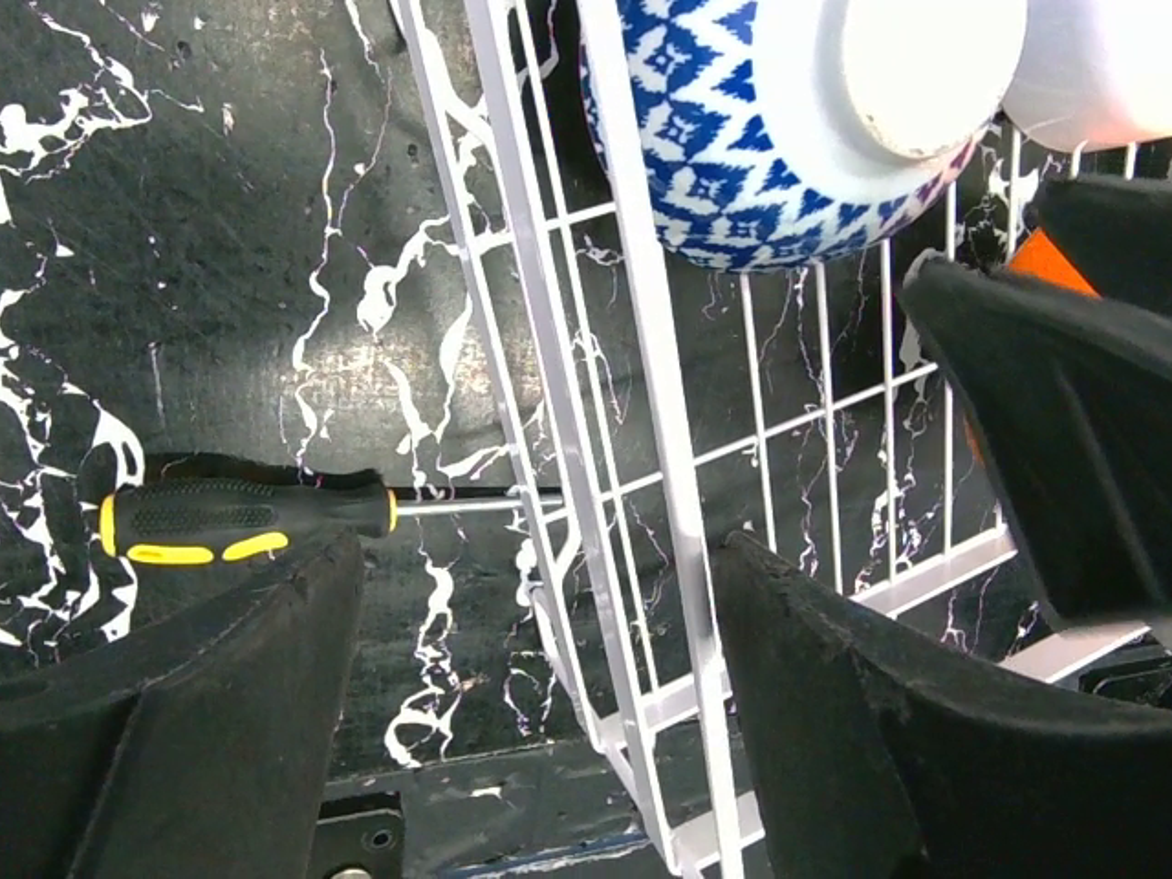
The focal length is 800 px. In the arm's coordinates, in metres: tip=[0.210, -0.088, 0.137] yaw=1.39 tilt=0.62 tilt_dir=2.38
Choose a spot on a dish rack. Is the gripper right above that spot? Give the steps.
Dish rack: at (947, 568)
Spot straight below the gripper: (401, 376)
Error right in the image ~ 0.196 m
Error up in the image ~ -0.084 m
Image right, in the arm's axes = (cos(yaw), sin(yaw)) = (cos(1.39), sin(1.39)) = (0.180, 0.984)
Image up, in the arm's axes = (-sin(yaw), cos(yaw)) = (-0.984, 0.180)
Move = error right * image right + error up * image up = 0.196 * (0.180, 0.984) + (-0.084) * (-0.984, 0.180) = (0.118, 0.178) m
New position = tip + move = (0.210, -0.088) + (0.118, 0.178) = (0.328, 0.090) m
Length of the move = sqrt(0.118**2 + 0.178**2) = 0.214 m
Lined up (within 0.02 m)? 0.214 >= 0.02, so no
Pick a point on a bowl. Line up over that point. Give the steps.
Bowl: at (817, 101)
Spot straight below the gripper: (401, 376)
Error right in the image ~ 0.074 m
Error up in the image ~ 0.079 m
Image right, in the arm's axes = (cos(yaw), sin(yaw)) = (cos(1.39), sin(1.39)) = (0.180, 0.984)
Image up, in the arm's axes = (-sin(yaw), cos(yaw)) = (-0.984, 0.180)
Move = error right * image right + error up * image up = 0.074 * (0.180, 0.984) + 0.079 * (-0.984, 0.180) = (-0.064, 0.087) m
New position = tip + move = (0.210, -0.088) + (-0.064, 0.087) = (0.146, -0.001) m
Length of the move = sqrt((-0.064)**2 + 0.087**2) = 0.108 m
Lined up before the move (within 0.02 m)? 0.108 >= 0.02, so no
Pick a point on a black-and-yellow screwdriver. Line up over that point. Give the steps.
Black-and-yellow screwdriver: at (176, 520)
Spot straight below the gripper: (401, 376)
Error right in the image ~ -0.071 m
Error up in the image ~ -0.029 m
Image right, in the arm's axes = (cos(yaw), sin(yaw)) = (cos(1.39), sin(1.39)) = (0.180, 0.984)
Image up, in the arm's axes = (-sin(yaw), cos(yaw)) = (-0.984, 0.180)
Move = error right * image right + error up * image up = -0.071 * (0.180, 0.984) + (-0.029) * (-0.984, 0.180) = (0.016, -0.075) m
New position = tip + move = (0.210, -0.088) + (0.016, -0.075) = (0.226, -0.163) m
Length of the move = sqrt(0.016**2 + (-0.075)**2) = 0.077 m
Lined up before the move (within 0.02 m)? 0.077 >= 0.02, so no
